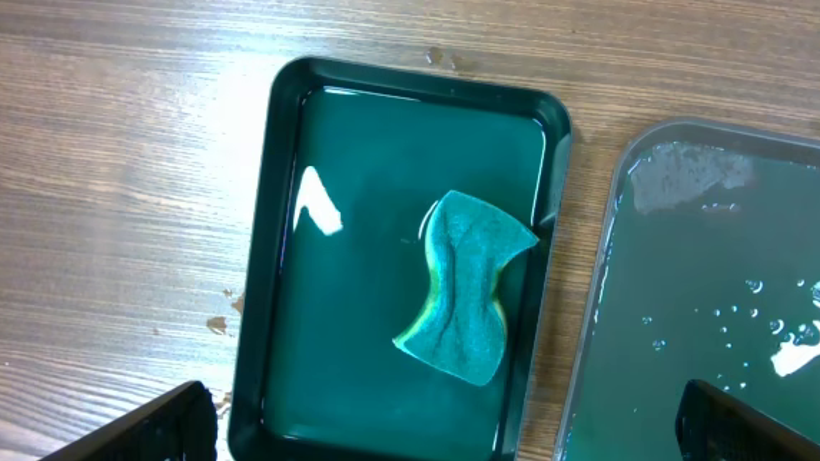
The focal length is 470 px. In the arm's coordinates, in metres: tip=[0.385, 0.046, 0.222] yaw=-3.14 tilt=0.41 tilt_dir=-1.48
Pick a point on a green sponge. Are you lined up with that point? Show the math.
Green sponge: at (454, 338)
Where the gripper would land: (458, 280)
Error right in the image ≈ -0.002 m
Error up in the image ≈ -0.038 m
Image right, in the arm's axes = (cos(yaw), sin(yaw)) = (cos(-3.14), sin(-3.14)) = (-1.000, -0.002)
Image up, in the arm's axes = (-sin(yaw), cos(yaw)) = (0.002, -1.000)
Move = error right × image right + error up × image up = -0.002 × (-1.000, -0.002) + (-0.038) × (0.002, -1.000) = (0.002, 0.038) m
Target = tip + move = (0.385, 0.046) + (0.002, 0.038) = (0.387, 0.084) m
Length of the move = √(0.002² + 0.038²) = 0.038 m
Lined up (within 0.02 m)? 0.038 ≥ 0.02, so no
